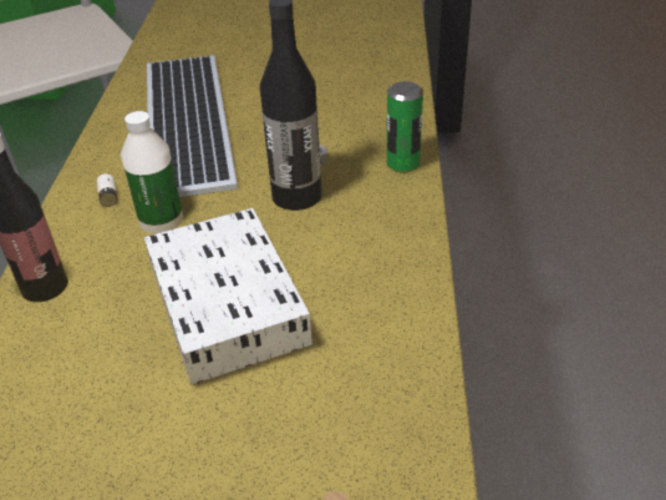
Question: What's the camera's distance to the bottle at pixel (19, 223)?
A. 169 cm
B. 47 cm
C. 25 cm
D. 89 cm
Answer: D

Question: How far off is the battery at pixel (106, 190) from whoever took this picture?
A. 55 cm
B. 111 cm
Answer: B

Question: Straight-line distance, the bottle at pixel (19, 223) to the spot at pixel (9, 490)?
A. 62 cm
B. 30 cm
Answer: B

Question: Is the gap between the camera and the spot at pixel (153, 222) smaller than 250 cm?
A. No
B. Yes
Answer: B

Question: Give me the range from the camera to the spot at pixel (9, 490).
A. 77 cm
B. 135 cm
Answer: A

Question: What is the distance between the camera and the spot at pixel (443, 140)?
A. 384 cm
B. 243 cm
Answer: B

Question: Next, the distance between the battery at pixel (106, 190) and the spot at pixel (443, 140).
A. 152 cm
B. 214 cm
Answer: A

Question: How far does the camera sit from the spot at pixel (247, 338)?
A. 85 cm
B. 240 cm
C. 143 cm
Answer: A

